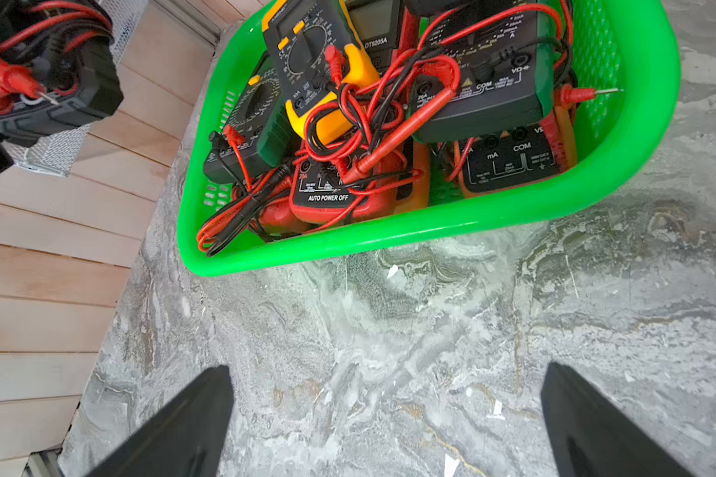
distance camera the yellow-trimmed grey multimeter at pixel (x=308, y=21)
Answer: That's 25.8 centimeters.
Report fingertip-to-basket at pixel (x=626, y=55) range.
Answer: The fingertips are 17.0 centimeters from the basket at pixel (x=626, y=55).
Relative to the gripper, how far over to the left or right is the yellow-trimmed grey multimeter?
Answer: About 6.3 centimeters left.
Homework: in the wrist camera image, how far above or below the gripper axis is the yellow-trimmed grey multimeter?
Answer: Approximately 7.9 centimeters up.
